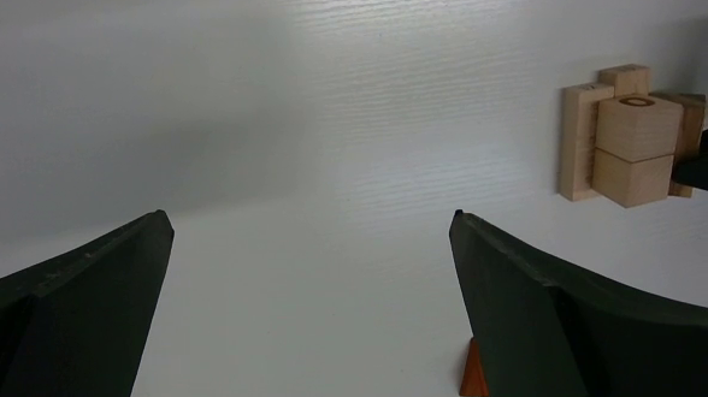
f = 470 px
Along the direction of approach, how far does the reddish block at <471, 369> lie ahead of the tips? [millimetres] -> 27 mm.
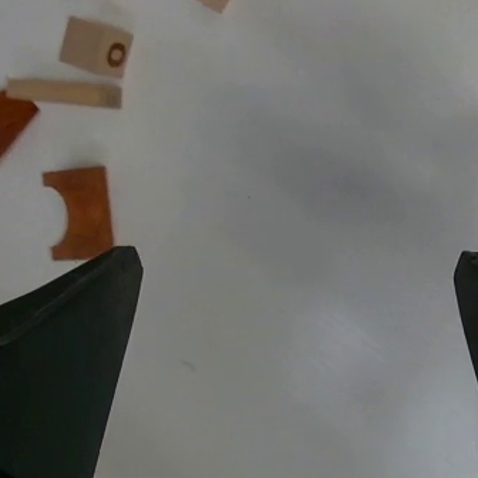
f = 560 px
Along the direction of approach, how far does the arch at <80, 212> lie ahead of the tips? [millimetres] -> 154 mm.
